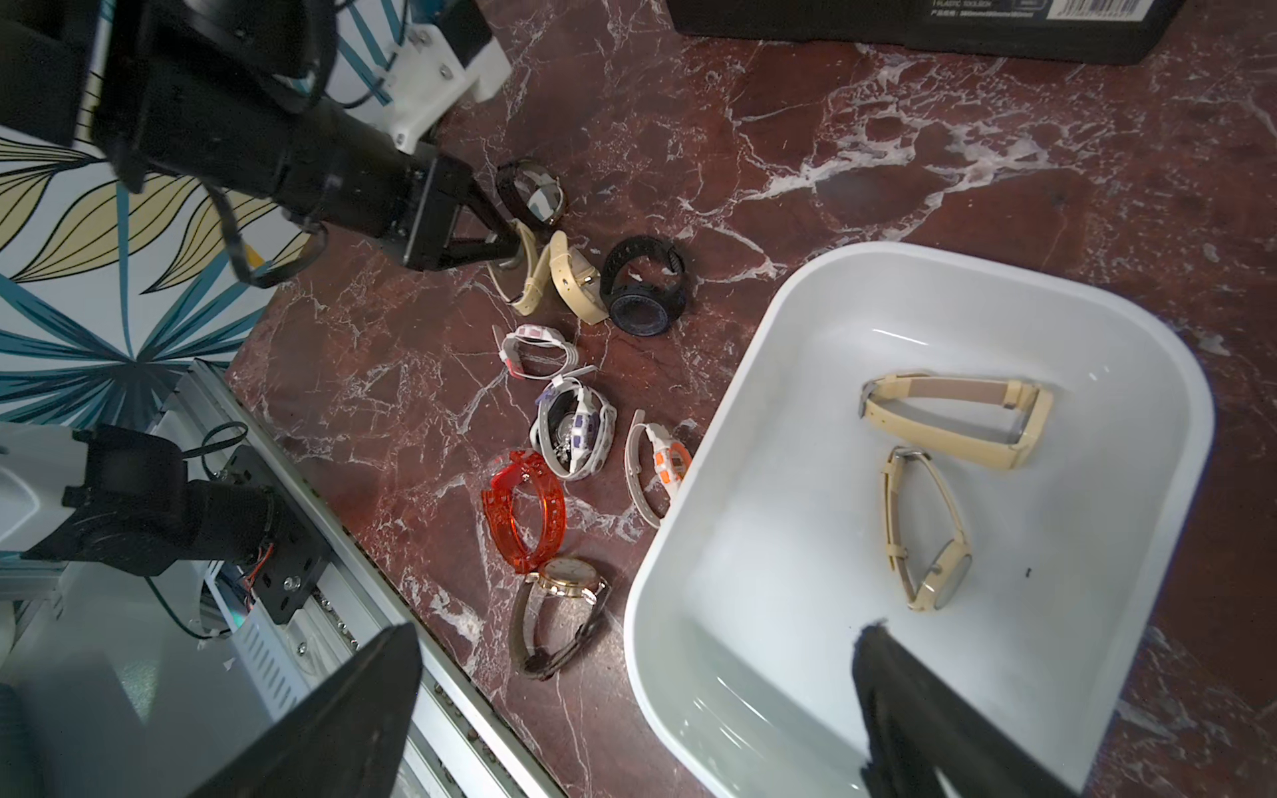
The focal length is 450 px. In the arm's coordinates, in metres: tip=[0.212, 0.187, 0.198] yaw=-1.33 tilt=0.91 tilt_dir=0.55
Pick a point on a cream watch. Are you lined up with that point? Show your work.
Cream watch: at (570, 284)
Going straight down, the gripper lands at: (744, 612)
Gap right in the image ≈ -0.091 m
Gap up in the image ≈ 0.188 m
Image right, in the arm's axes = (cos(yaw), sin(yaw)) = (cos(-1.33), sin(-1.33)) = (0.238, -0.971)
Image up, in the arm's axes = (-sin(yaw), cos(yaw)) = (0.971, 0.238)
Move = gap right × image right + gap up × image up = -0.091 × (0.238, -0.971) + 0.188 × (0.971, 0.238) = (0.161, 0.133) m
Target = tip + move = (0.212, 0.187) + (0.161, 0.133) = (0.373, 0.320) m
Length of the move = √(0.161² + 0.133²) = 0.209 m
Lined up (within 0.02 m)? 0.209 ≥ 0.02, so no
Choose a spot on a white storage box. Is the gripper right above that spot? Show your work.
White storage box: at (781, 517)
Going straight down, the gripper lands at: (744, 612)
Gap right in the image ≈ 0.025 m
Gap up in the image ≈ 0.047 m
Image right, in the arm's axes = (cos(yaw), sin(yaw)) = (cos(-1.33), sin(-1.33)) = (0.238, -0.971)
Image up, in the arm's axes = (-sin(yaw), cos(yaw)) = (0.971, 0.238)
Move = gap right × image right + gap up × image up = 0.025 × (0.238, -0.971) + 0.047 × (0.971, 0.238) = (0.052, -0.013) m
Target = tip + move = (0.212, 0.187) + (0.052, -0.013) = (0.264, 0.174) m
Length of the move = √(0.052² + (-0.013)²) = 0.054 m
Lined up (within 0.02 m)? 0.054 ≥ 0.02, so no
